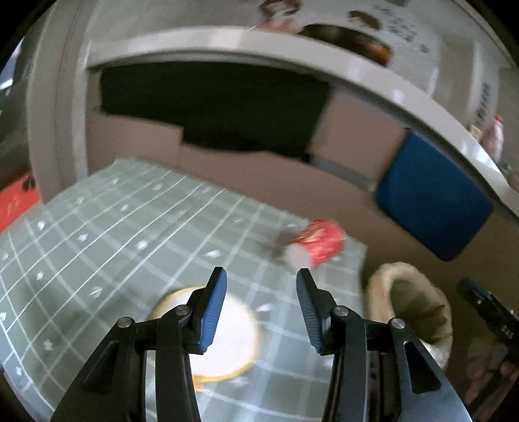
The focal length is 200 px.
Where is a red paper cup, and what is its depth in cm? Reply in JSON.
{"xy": [319, 243], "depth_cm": 28.6}
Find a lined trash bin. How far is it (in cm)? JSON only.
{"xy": [376, 292], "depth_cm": 26.8}
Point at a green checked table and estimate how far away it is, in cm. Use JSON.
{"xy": [113, 247], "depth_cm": 22.2}
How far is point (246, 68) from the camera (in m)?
0.31
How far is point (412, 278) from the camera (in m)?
0.33
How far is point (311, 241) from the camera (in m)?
0.28
